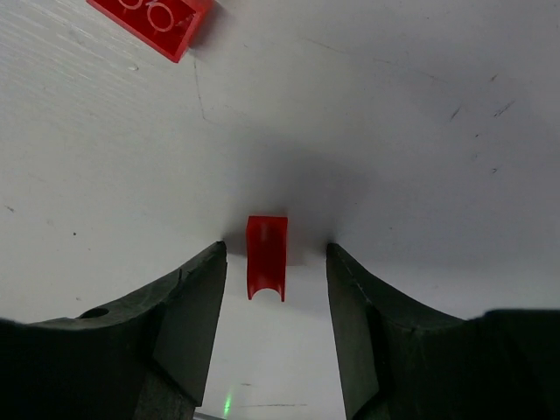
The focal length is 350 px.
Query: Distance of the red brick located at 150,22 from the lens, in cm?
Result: 8.5
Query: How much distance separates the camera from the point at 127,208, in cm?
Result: 14.0
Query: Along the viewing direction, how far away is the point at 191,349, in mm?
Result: 98
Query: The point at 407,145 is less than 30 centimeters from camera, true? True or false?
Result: true
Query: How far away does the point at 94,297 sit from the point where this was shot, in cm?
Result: 19.0
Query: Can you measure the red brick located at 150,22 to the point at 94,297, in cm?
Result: 16.0
